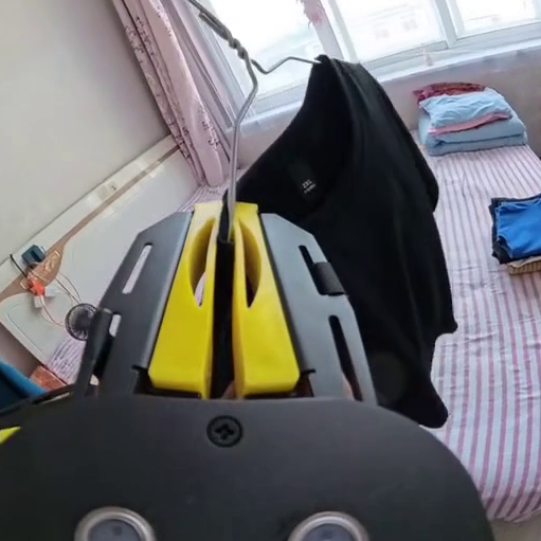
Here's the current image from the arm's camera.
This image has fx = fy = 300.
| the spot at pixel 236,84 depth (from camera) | 7.9 feet |
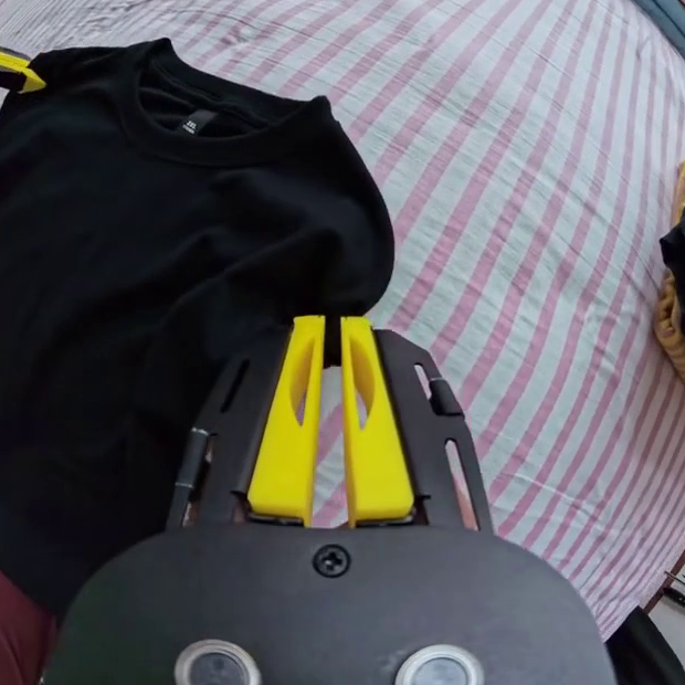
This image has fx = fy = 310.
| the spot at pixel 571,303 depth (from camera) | 0.8 feet |
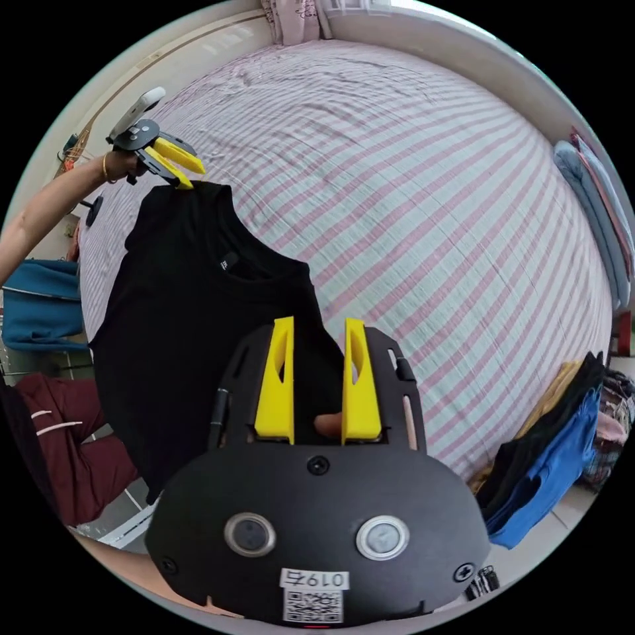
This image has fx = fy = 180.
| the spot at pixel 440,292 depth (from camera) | 0.7 feet |
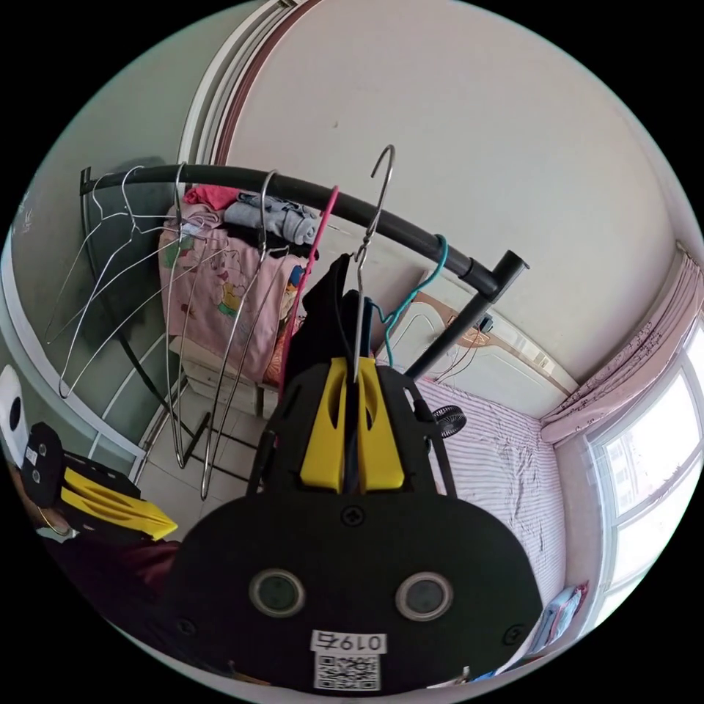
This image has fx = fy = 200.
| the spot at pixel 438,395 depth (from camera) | 4.5 feet |
